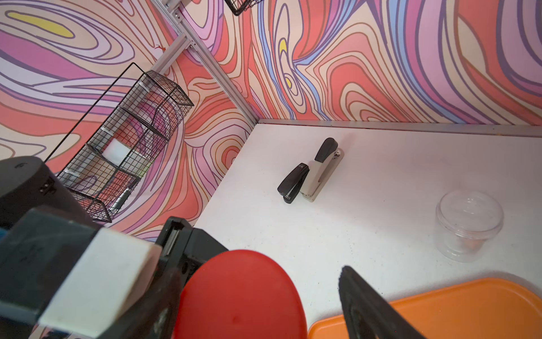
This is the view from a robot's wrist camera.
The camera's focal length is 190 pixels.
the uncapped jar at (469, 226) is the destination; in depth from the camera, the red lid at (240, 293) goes farther
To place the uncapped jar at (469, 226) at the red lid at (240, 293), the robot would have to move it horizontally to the left in the image.
